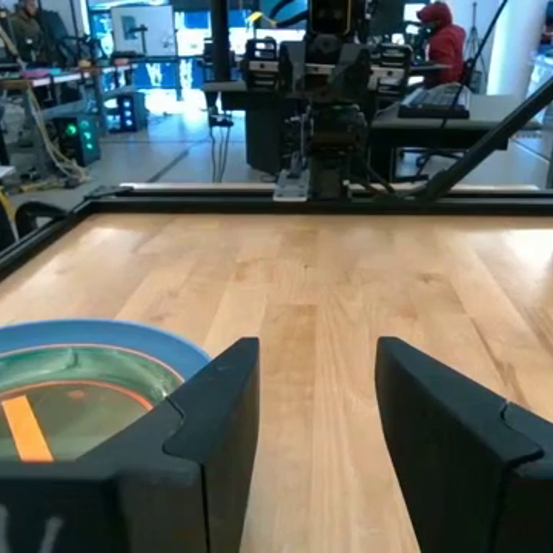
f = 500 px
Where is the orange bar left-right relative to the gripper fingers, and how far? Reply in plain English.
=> Best guess: 13.6 centimeters left.
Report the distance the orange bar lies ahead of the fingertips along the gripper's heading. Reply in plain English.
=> Approx. 11.2 centimeters.
